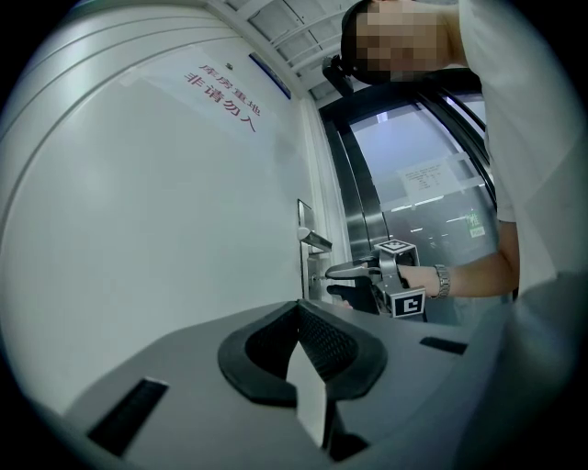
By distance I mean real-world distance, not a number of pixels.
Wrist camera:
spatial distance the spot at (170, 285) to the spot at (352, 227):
0.788 m.
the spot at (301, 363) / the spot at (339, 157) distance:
1.063 m.
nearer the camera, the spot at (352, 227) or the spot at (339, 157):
The spot at (352, 227).
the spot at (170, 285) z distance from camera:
0.103 m.
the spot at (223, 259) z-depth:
0.160 m.
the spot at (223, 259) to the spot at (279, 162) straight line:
0.265 m.
